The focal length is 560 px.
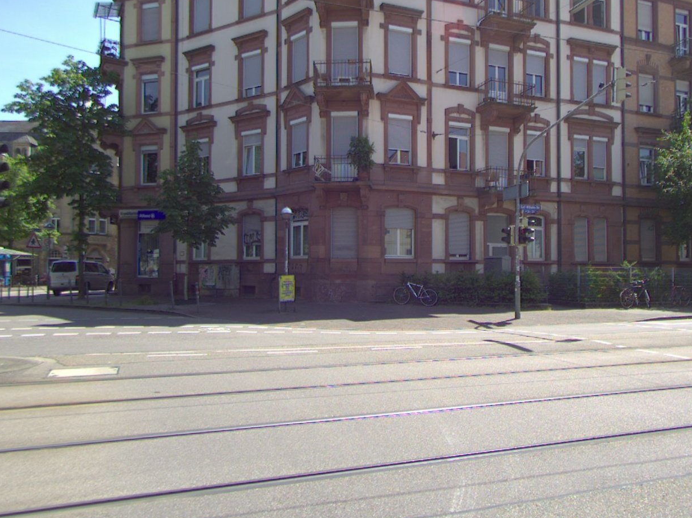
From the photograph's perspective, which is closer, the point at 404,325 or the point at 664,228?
the point at 404,325

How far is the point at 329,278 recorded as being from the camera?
22.6 m

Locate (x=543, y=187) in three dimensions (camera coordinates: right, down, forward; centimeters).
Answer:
(920, -322, 2556)

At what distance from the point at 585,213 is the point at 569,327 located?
43.7ft

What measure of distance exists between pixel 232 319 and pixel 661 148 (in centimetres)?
1934

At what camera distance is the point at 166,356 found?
10011 mm

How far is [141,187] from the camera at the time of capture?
28922 mm

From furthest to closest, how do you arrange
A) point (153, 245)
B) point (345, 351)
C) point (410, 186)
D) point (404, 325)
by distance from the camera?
point (153, 245) → point (410, 186) → point (404, 325) → point (345, 351)

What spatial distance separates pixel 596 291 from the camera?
833 inches

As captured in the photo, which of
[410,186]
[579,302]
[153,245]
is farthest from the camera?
[153,245]

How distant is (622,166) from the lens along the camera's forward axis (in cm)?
2723

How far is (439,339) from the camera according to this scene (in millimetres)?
12090

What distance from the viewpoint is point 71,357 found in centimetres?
999

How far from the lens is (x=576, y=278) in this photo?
21452mm

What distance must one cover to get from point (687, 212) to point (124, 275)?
26681mm

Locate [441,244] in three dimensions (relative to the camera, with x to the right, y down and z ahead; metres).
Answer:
(4.09, -0.62, 23.78)

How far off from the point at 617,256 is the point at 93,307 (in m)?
23.9

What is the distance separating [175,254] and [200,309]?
27.4ft

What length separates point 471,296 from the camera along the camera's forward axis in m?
21.1

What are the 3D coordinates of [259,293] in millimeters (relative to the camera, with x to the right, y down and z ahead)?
(-3912, 1505, 25137)

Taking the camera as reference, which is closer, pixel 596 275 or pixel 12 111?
pixel 596 275

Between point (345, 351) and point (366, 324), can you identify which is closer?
point (345, 351)

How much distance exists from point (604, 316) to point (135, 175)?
2309cm
